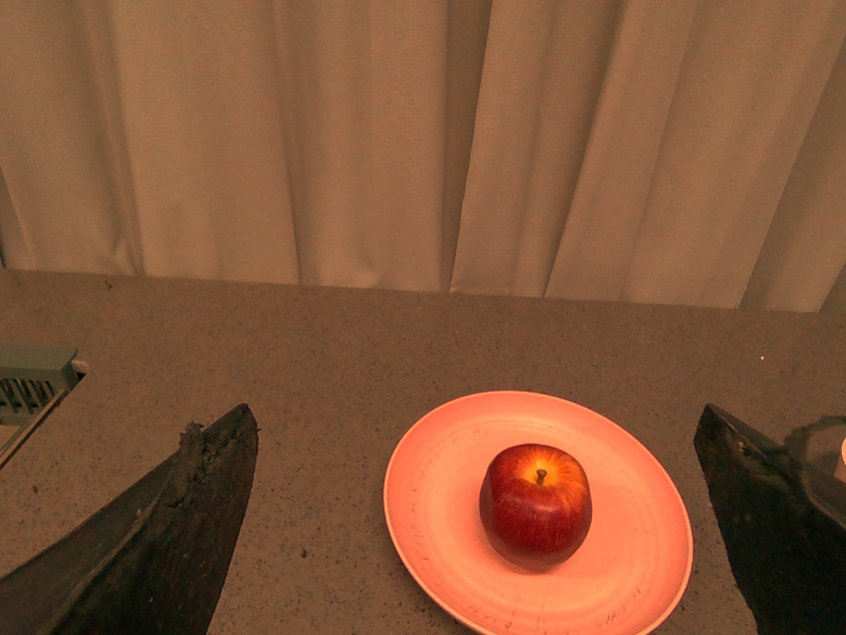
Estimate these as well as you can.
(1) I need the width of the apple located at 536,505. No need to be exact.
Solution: ~3 in
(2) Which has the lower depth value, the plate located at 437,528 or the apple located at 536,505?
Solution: the apple
